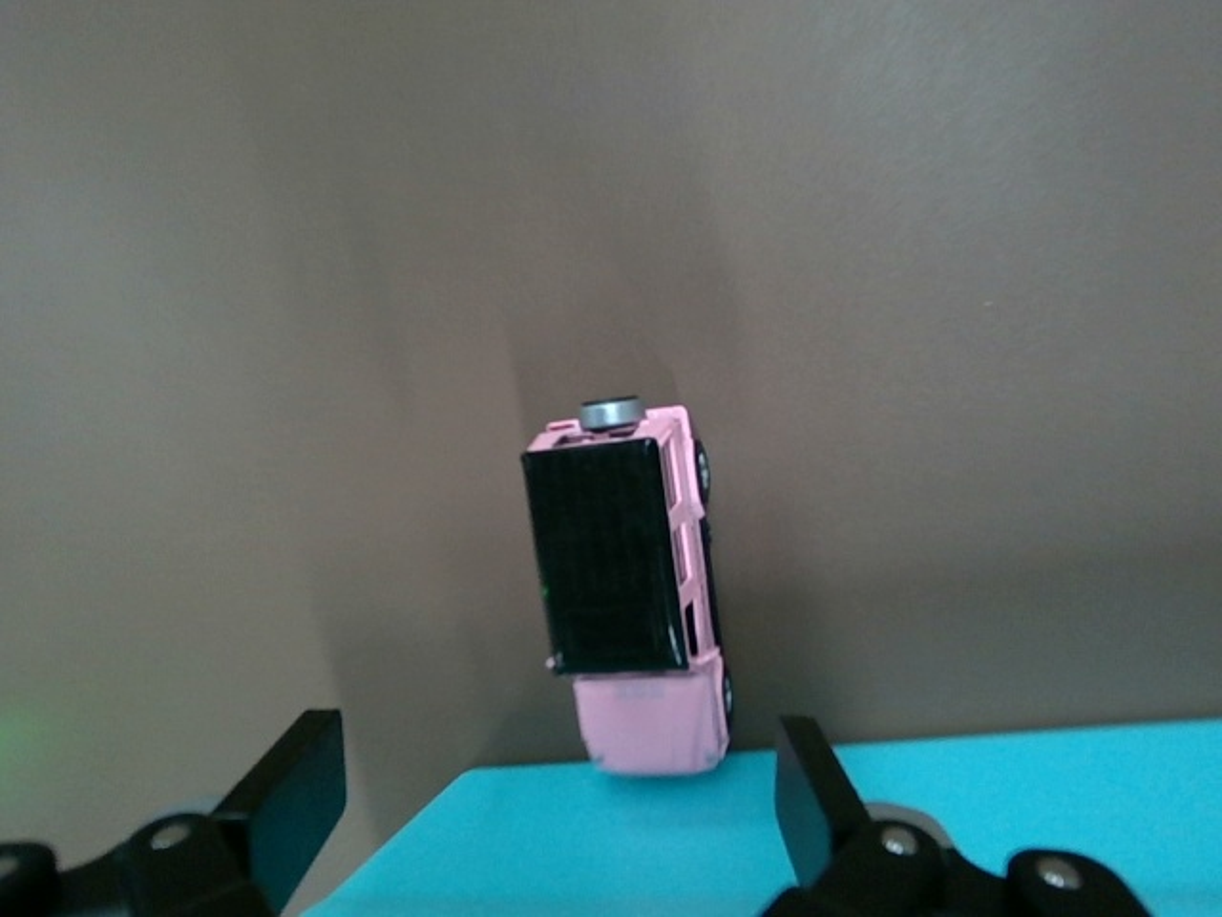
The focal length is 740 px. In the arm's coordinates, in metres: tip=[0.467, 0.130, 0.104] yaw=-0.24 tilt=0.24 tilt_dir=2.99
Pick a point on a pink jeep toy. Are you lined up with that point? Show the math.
Pink jeep toy: pixel (627, 595)
Where the gripper would land: (623, 636)
Error right in the picture: about 0.002 m
Error up in the picture: about 0.013 m
Picture right, in the arm's axes = (cos(yaw), sin(yaw)) = (cos(-0.24), sin(-0.24)) = (0.971, -0.238)
Picture up, in the arm's axes = (-sin(yaw), cos(yaw)) = (0.238, 0.971)
Move = error right * picture right + error up * picture up = 0.002 * (0.971, -0.238) + 0.013 * (0.238, 0.971) = (0.005, 0.012) m
New position = tip + move = (0.467, 0.130) + (0.005, 0.012) = (0.472, 0.142) m
Length of the move = sqrt(0.005^2 + 0.012^2) = 0.013 m
Lined up (within 0.02 m)? 0.013 < 0.02, so yes
